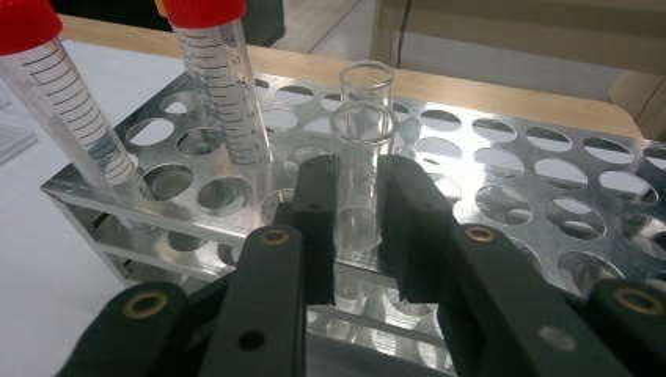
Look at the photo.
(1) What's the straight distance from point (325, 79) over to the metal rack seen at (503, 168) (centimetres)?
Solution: 27.6 centimetres
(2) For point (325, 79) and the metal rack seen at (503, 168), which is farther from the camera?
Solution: point (325, 79)
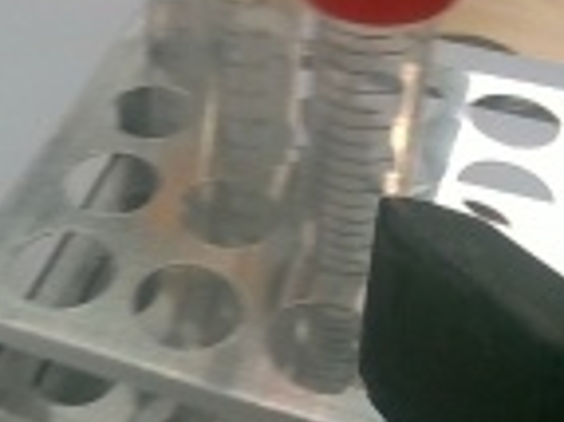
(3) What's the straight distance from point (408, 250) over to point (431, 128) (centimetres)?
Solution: 9.3 centimetres
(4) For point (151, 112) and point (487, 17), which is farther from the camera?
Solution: point (487, 17)
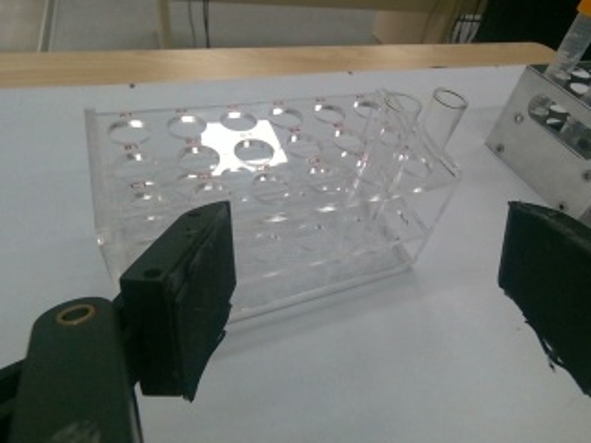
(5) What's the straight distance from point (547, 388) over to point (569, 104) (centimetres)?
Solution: 19.0 centimetres
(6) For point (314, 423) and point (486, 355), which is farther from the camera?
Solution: point (486, 355)
